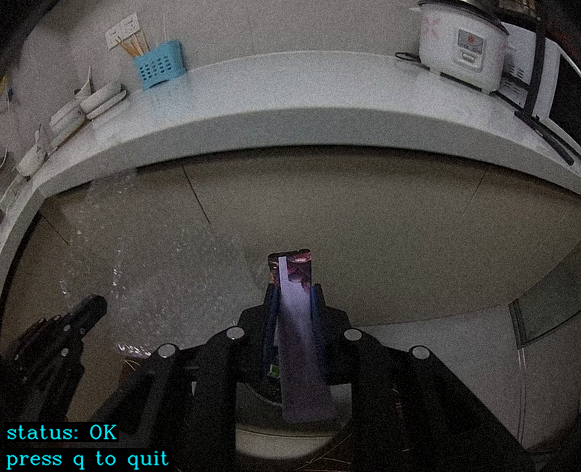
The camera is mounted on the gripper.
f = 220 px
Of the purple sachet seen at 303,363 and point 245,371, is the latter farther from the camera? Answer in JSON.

{"estimate": false}

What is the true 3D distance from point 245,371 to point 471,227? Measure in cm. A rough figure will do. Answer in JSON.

{"estimate_cm": 40}

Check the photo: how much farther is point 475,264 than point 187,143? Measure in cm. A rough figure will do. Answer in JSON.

{"estimate_cm": 20}

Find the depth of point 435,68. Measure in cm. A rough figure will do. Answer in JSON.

{"estimate_cm": 34}

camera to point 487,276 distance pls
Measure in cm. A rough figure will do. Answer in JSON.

{"estimate_cm": 44}

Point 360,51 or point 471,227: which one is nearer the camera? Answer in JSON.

{"estimate": "point 471,227"}

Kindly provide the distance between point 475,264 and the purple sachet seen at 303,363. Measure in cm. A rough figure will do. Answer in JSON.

{"estimate_cm": 50}

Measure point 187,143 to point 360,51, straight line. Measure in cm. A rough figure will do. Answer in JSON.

{"estimate_cm": 62}

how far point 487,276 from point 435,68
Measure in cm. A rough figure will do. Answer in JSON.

{"estimate_cm": 56}

